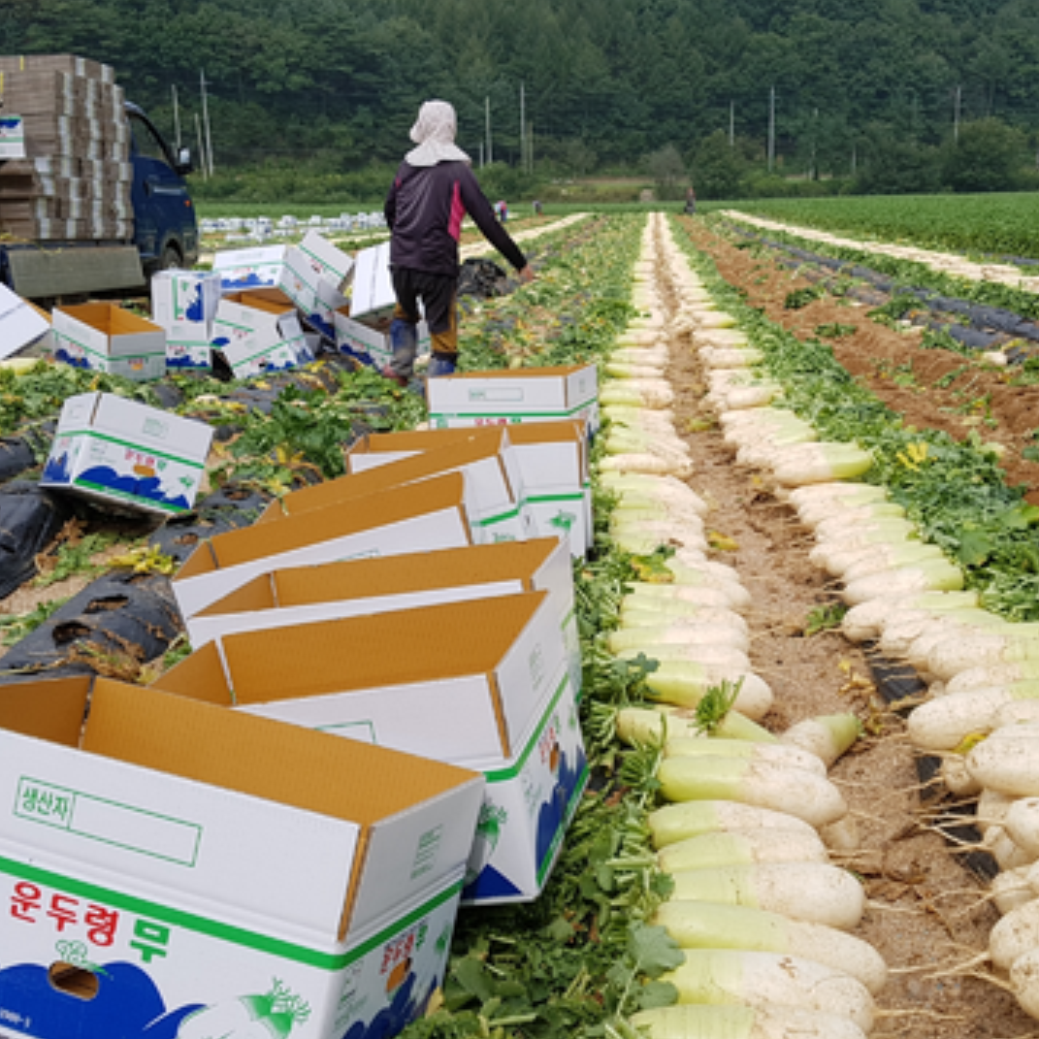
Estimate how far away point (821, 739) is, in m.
3.73
